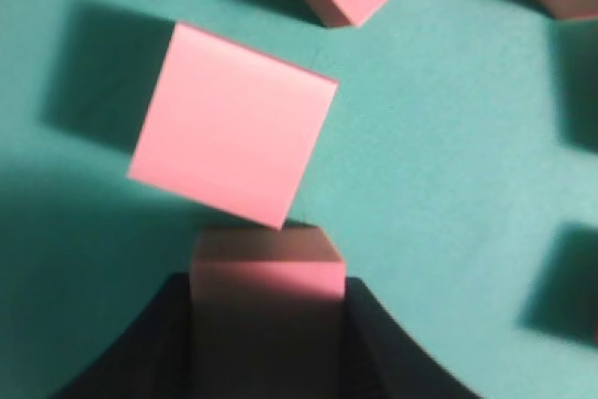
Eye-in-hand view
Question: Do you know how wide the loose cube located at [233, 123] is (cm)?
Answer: 3.1

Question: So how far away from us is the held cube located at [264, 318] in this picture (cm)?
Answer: 10.3

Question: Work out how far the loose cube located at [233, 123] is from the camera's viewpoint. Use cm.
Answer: 9.7

